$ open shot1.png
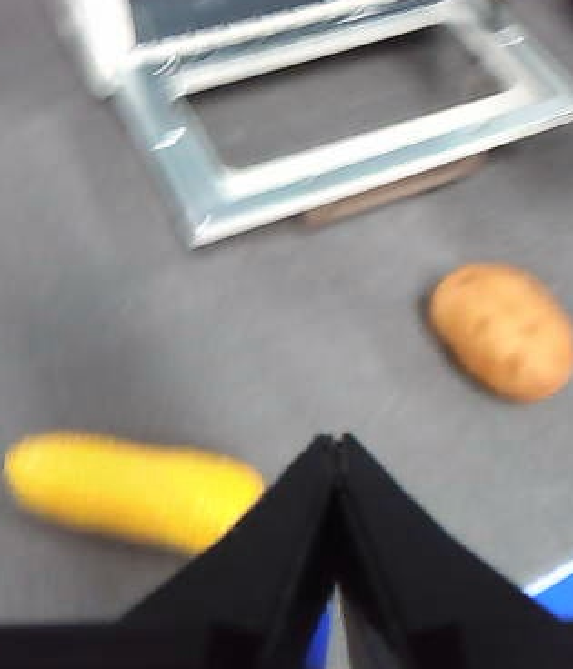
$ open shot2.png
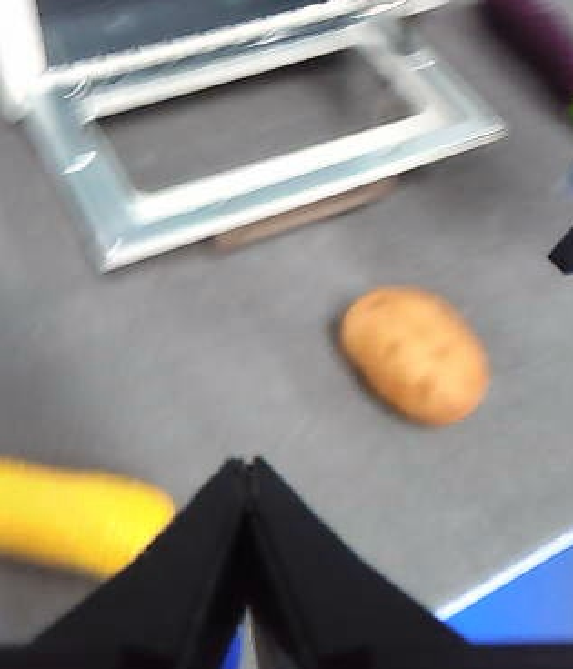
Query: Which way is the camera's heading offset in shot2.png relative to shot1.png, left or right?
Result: right
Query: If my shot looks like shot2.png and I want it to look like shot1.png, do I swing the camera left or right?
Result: left
